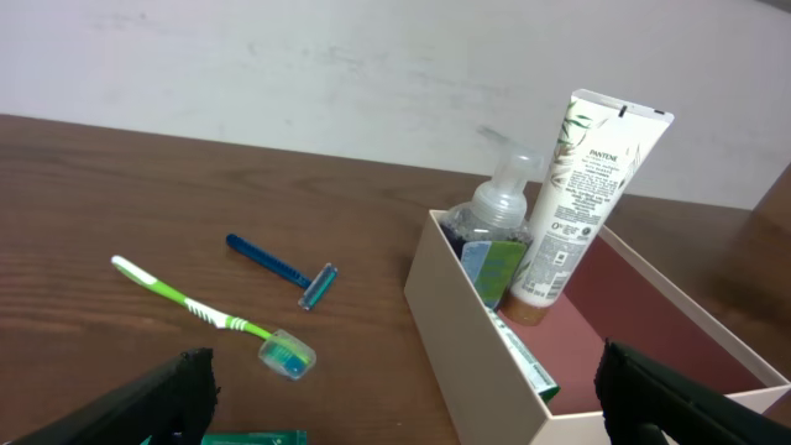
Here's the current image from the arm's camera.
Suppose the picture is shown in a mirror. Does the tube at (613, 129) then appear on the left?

yes

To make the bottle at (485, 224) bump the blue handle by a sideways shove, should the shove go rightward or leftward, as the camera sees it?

leftward

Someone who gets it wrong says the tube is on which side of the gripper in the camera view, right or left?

left

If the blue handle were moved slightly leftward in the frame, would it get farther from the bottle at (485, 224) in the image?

yes

